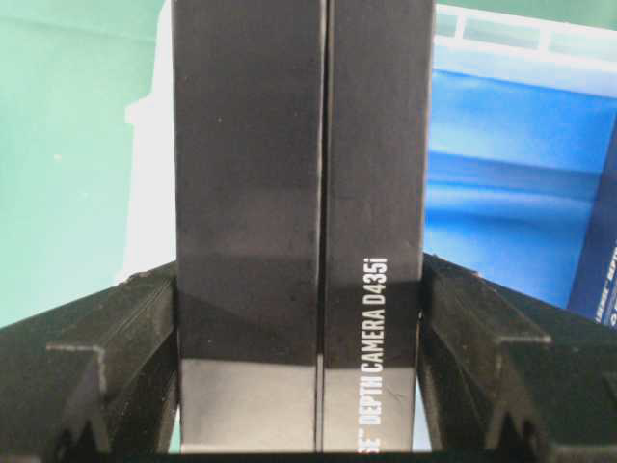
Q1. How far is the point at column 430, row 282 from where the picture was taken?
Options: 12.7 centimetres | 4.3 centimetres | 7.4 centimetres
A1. 12.7 centimetres

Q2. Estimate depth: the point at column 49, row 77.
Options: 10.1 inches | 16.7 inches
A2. 16.7 inches

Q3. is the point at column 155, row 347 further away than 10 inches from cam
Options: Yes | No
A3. No

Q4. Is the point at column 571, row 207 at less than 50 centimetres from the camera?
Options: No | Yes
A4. Yes

